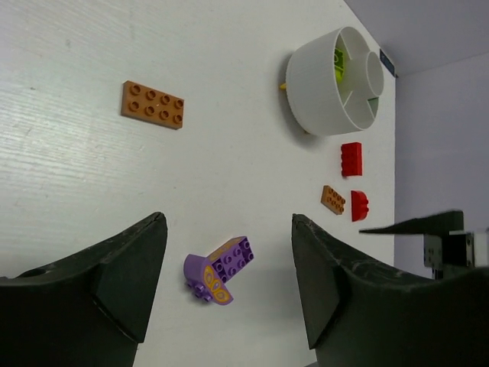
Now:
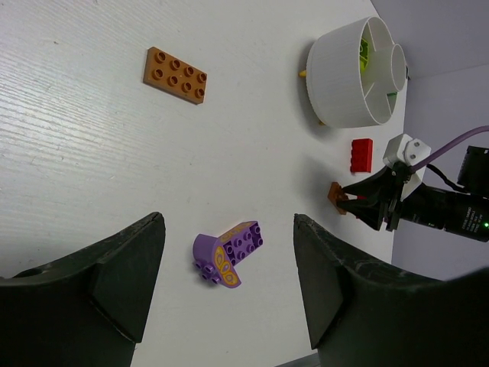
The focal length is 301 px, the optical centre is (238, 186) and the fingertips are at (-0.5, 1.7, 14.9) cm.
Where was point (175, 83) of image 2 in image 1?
[152, 112]
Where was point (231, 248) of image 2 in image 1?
[221, 266]
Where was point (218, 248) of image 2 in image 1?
[207, 268]
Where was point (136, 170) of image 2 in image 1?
[120, 200]
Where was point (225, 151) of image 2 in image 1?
[208, 171]
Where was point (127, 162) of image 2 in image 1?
[110, 193]
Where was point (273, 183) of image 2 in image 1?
[261, 196]
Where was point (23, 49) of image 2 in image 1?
[1, 98]
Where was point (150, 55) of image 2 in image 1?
[125, 89]
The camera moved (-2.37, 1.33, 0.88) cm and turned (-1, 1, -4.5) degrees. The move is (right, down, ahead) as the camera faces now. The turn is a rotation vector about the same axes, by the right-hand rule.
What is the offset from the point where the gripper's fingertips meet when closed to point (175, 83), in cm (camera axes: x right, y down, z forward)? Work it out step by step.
Match in image 1: (152, 112)
Lens distortion: small
With the camera's turn undone = (152, 112) rotated by (1, -1, 4.5) degrees = (152, 99)
Shift in x = 152 - 175 = -23 px
Pixels from centre = 152 - 238 = -86 px
Depth = (focal length * move right - pixels from centre * move ahead) / shift = (301 * (-2.37) - (-86) * 0.88) / (-23) = (-713.37 - (-75.68)) / (-23) = -637.69 / (-23) = 27.7 cm
Right of the camera = (x - centre x) * depth / focal length = (175 - 238) * 27.7 / 301 = -5.8 cm
Down from the camera = (y - centre y) * depth / focal length = (83 - 186) * 27.7 / 301 = -9.5 cm
From the fingertips = (right, down, depth) - fingertips = (-5.8, -9.5, 27.7) - (-0.5, 1.7, 14.9) = (-5.3, -11.2, 12.8) cm
Would closing now pinch that exact spot? no
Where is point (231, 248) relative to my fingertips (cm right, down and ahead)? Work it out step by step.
Match in image 1: (221, 266)
Lens distortion: small
With the camera's turn undone = (221, 266) rotated by (1, -1, 4.5) degrees = (210, 259)
Shift in x = 210 - 231 = -21 px
Pixels from centre = 210 - 238 = -28 px
Depth = (focal length * move right - pixels from centre * move ahead) / shift = (301 * (-2.37) - (-28) * 0.88) / (-21) = (-713.37 - (-24.64)) / (-21) = -688.73 / (-21) = 32.8 cm
Right of the camera = (x - centre x) * depth / focal length = (231 - 238) * 32.8 / 301 = -0.8 cm
Down from the camera = (y - centre y) * depth / focal length = (248 - 186) * 32.8 / 301 = 6.8 cm
From the fingertips = (right, down, depth) - fingertips = (-0.8, 6.8, 32.8) - (-0.5, 1.7, 14.9) = (-0.3, 5.1, 17.9) cm
Would closing now pinch that exact spot? no
